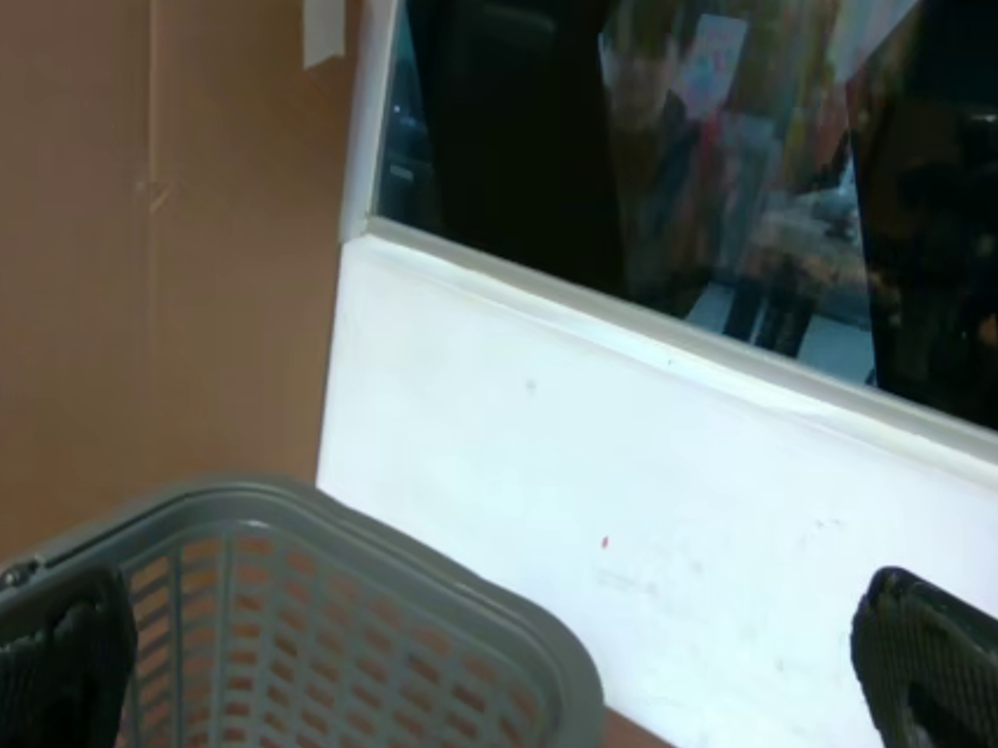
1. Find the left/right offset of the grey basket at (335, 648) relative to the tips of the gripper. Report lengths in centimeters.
10.1 cm left.
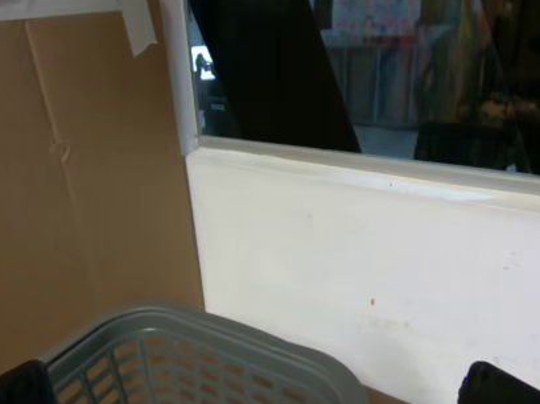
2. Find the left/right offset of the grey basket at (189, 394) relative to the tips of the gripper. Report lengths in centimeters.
7.4 cm left.
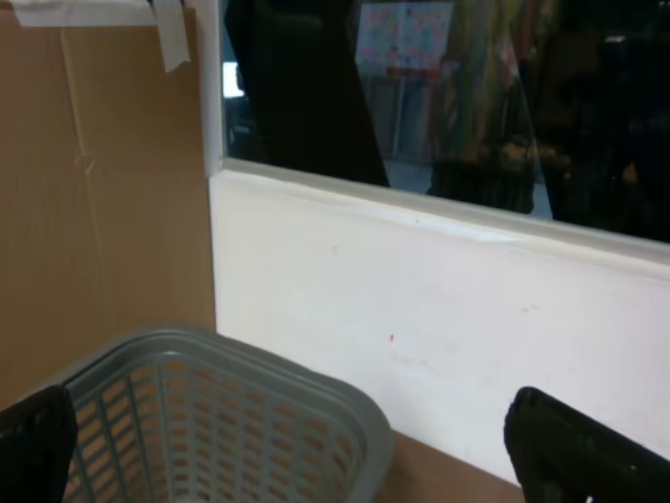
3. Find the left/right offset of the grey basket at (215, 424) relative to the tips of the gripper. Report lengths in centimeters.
8.1 cm left.
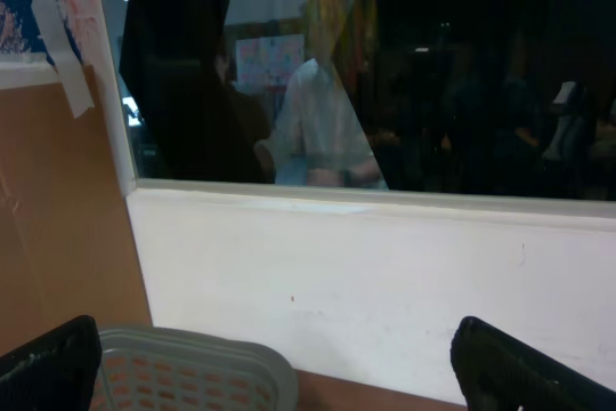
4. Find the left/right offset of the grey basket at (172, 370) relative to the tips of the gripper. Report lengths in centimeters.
12.5 cm left.
